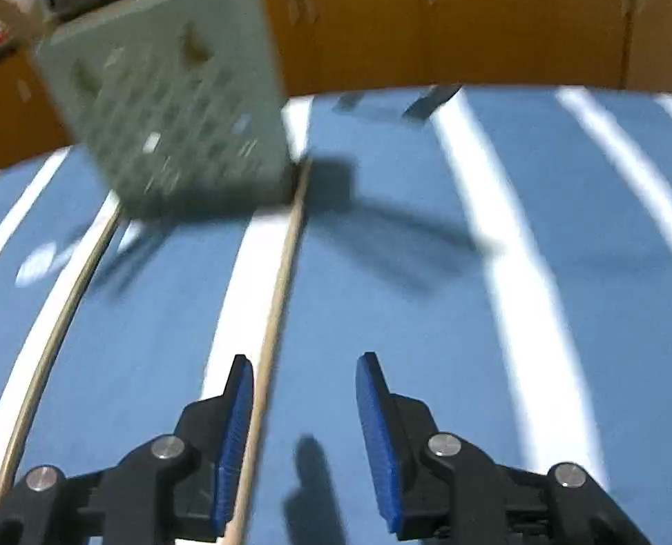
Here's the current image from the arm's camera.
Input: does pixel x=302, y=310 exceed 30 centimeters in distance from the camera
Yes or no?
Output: no
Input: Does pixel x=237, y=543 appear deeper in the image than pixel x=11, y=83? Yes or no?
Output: no
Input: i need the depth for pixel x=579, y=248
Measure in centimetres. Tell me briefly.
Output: 20.3 centimeters.
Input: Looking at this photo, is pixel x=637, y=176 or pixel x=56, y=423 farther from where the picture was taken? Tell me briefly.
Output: It would be pixel x=637, y=176.
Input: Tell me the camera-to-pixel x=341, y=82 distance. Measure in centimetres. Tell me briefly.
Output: Somewhere near 133.7 centimeters.
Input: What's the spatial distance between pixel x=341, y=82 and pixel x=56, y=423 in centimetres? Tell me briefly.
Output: Approximately 138.3 centimeters.
